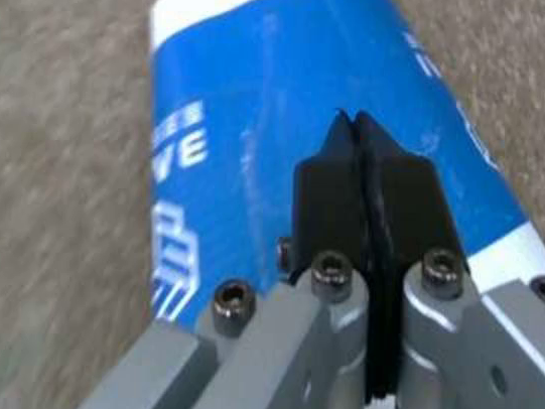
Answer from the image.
Query: Measure the straight-line distance from point (96, 85) to point (406, 110).
(A) 0.11 meters
(B) 0.06 meters
Result: A
Query: What's the camera's distance to point (381, 223)?
(A) 0.06 meters
(B) 0.17 meters
(C) 0.10 meters
(D) 0.04 meters
Result: C
Query: How much distance separates the camera from point (66, 197)?
(A) 0.36 meters
(B) 0.04 meters
(C) 0.17 meters
(D) 0.08 meters
Result: C
Query: From this vantage point, how far off is point (463, 341)?
(A) 0.08 meters
(B) 0.04 meters
Result: A
Query: please estimate depth for point (126, 152)
(A) 0.17 meters
(B) 0.25 meters
Result: A
